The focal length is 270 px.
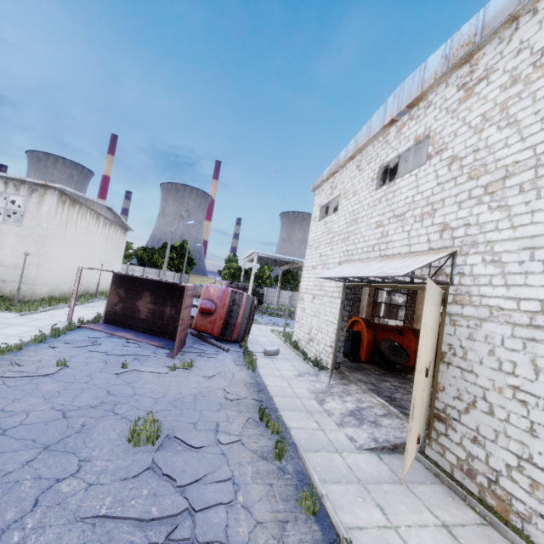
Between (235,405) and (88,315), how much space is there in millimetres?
14239

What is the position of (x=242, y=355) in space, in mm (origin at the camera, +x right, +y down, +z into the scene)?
(-1487, 4247, 13797)

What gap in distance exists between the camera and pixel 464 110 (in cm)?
775

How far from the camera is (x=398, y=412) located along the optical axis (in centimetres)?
849

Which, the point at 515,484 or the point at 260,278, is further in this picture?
the point at 260,278

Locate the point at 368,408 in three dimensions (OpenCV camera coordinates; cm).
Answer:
(310, 439, 875)

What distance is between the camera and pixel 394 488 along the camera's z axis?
5.50m

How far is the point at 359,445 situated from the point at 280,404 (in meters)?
2.64

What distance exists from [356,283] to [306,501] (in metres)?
8.65

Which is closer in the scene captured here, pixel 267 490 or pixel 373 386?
pixel 267 490

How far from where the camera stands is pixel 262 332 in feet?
71.4

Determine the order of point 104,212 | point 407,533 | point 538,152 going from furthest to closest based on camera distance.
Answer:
point 104,212 → point 538,152 → point 407,533

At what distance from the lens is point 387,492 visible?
5.34m

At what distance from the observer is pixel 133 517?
12.6 ft

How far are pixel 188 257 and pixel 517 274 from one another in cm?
5876

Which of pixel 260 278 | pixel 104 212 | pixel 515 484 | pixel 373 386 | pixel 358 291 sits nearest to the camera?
pixel 515 484

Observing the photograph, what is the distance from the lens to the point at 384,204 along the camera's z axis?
1083 cm

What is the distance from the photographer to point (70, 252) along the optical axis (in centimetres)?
2172

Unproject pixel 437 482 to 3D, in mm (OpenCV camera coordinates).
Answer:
(3602, 4583, 5926)

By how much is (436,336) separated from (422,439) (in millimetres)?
2574

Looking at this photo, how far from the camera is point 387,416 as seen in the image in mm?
8242

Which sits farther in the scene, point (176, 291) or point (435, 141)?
point (176, 291)

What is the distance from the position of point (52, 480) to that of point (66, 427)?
64.5 inches
